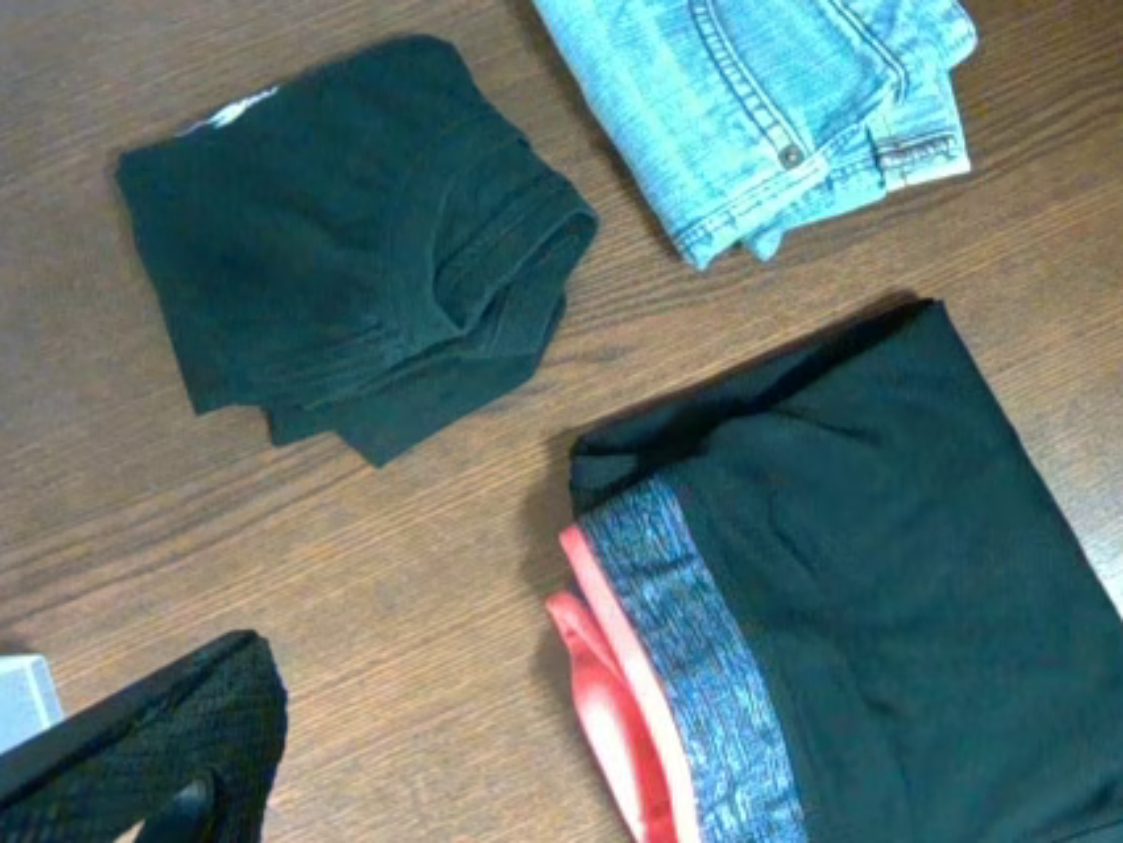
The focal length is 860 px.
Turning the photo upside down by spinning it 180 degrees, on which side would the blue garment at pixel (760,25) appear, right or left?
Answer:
Left.
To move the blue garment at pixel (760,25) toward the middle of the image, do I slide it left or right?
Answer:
Left.
